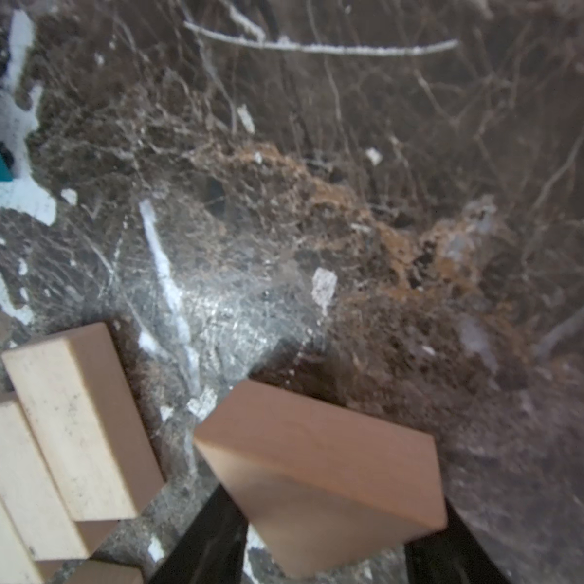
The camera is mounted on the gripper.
Does the tan rectangle near (55, 538) lie on the left-hand or right-hand side of the gripper?

left

Approach-axis distance from fingertips to the tan rectangle near (55, 538), please. Give it in cm. Number only.

0.5

